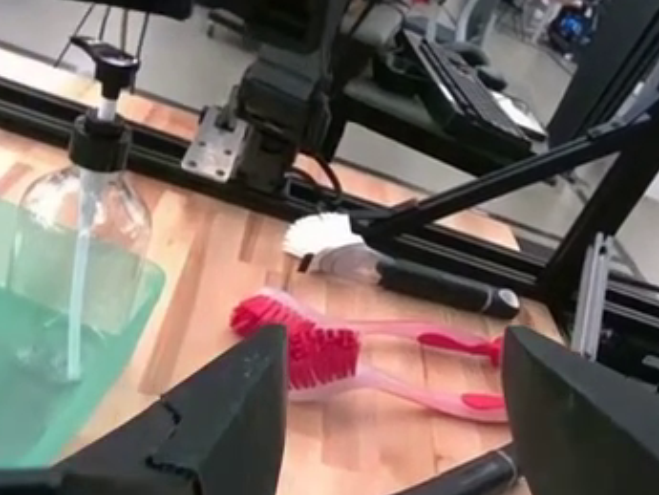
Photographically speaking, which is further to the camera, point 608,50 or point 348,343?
point 608,50

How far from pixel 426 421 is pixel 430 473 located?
0.049 metres

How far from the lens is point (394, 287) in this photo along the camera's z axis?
621 mm

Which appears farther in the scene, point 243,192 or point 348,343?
point 243,192

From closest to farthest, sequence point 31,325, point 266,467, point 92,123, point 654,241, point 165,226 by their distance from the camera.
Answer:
point 266,467 → point 92,123 → point 31,325 → point 165,226 → point 654,241

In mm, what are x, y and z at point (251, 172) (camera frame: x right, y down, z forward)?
(-81, -77, 645)

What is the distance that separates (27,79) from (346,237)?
0.412 metres

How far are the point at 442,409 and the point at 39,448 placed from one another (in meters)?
0.295

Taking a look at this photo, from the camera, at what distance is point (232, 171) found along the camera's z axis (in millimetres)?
655

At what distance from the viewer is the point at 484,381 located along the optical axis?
21.88 inches

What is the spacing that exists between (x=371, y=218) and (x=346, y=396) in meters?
0.237

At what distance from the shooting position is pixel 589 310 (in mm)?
653

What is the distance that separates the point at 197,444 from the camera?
6.5 centimetres

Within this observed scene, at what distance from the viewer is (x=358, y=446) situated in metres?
0.442

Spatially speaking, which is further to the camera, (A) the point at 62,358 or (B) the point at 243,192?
(B) the point at 243,192

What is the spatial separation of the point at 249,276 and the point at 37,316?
185 mm

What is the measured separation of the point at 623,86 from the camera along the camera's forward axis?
3.855 m

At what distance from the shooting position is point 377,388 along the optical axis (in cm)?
48.9

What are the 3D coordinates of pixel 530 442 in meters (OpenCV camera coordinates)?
(0.030, 0.029, 0.092)

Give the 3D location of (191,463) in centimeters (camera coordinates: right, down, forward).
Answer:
(-1.4, 2.1, 6.1)

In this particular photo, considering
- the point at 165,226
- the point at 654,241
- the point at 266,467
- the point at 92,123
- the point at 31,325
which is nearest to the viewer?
the point at 266,467

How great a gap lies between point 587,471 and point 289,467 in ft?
1.166

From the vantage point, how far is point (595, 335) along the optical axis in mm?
646
